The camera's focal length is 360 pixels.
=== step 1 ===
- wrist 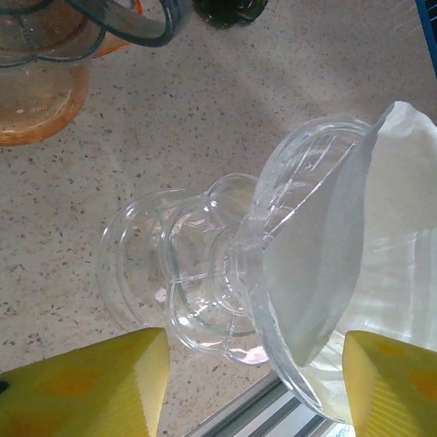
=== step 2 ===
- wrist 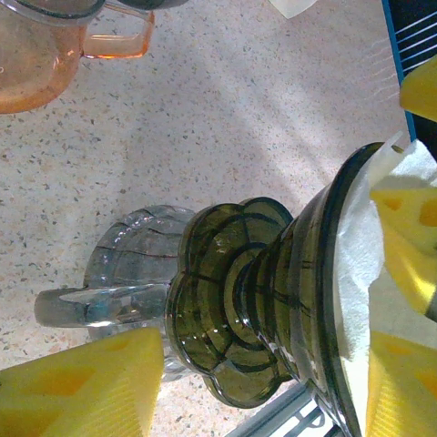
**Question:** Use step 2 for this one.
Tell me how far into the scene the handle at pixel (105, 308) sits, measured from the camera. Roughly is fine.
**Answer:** Around 146 mm

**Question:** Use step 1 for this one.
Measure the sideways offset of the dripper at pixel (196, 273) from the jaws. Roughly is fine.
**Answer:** 46 mm left

